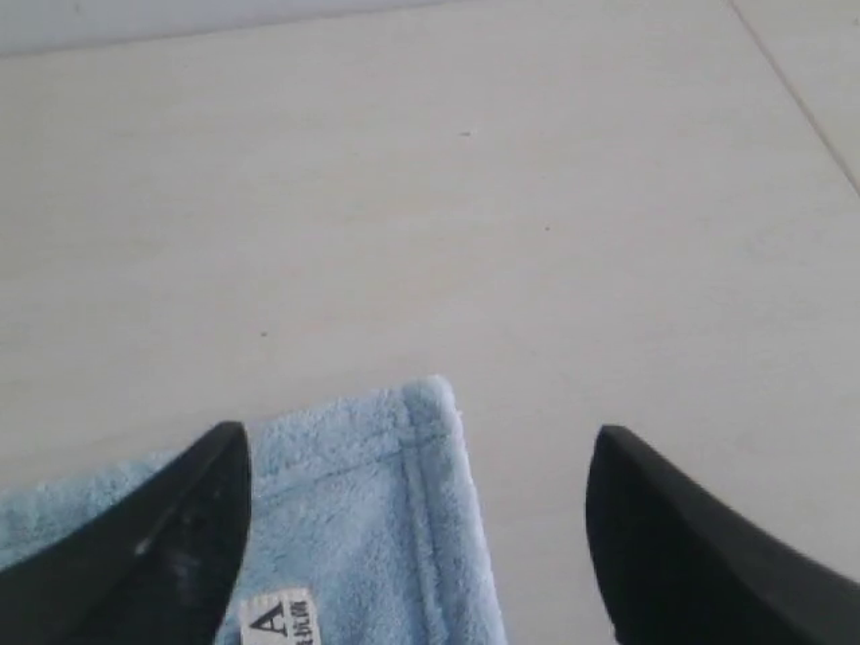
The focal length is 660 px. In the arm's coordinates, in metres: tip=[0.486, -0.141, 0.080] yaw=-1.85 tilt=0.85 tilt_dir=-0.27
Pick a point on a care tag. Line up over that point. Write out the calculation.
Care tag: pixel (281, 621)
Where the gripper would land: (420, 545)
Gap right in the image: about -0.040 m
Gap up in the image: about -0.021 m
Image right, in the arm's axes = (cos(yaw), sin(yaw)) = (cos(-1.85), sin(-1.85)) = (-0.276, -0.961)
Image up, in the arm's axes = (-sin(yaw), cos(yaw)) = (0.961, -0.276)
Move = gap right * image right + gap up * image up = -0.040 * (-0.276, -0.961) + (-0.021) * (0.961, -0.276) = (-0.009, 0.044) m
Target = tip + move = (0.486, -0.141) + (-0.009, 0.044) = (0.477, -0.097) m
Length of the move = sqrt((-0.009)^2 + 0.044^2) = 0.045 m
Lined up already (within 0.02 m)? 0.045 >= 0.02, so no
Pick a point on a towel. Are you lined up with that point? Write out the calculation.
Towel: pixel (362, 469)
Where the gripper would land: (420, 545)
Gap right in the image: about -0.019 m
Gap up in the image: about 0.023 m
Image right, in the arm's axes = (cos(yaw), sin(yaw)) = (cos(-1.85), sin(-1.85)) = (-0.276, -0.961)
Image up, in the arm's axes = (-sin(yaw), cos(yaw)) = (0.961, -0.276)
Move = gap right * image right + gap up * image up = -0.019 * (-0.276, -0.961) + 0.023 * (0.961, -0.276) = (0.027, 0.012) m
Target = tip + move = (0.486, -0.141) + (0.027, 0.012) = (0.513, -0.129) m
Length of the move = sqrt(0.027^2 + 0.012^2) = 0.030 m
Lined up (within 0.02 m)? 0.030 >= 0.02, so no
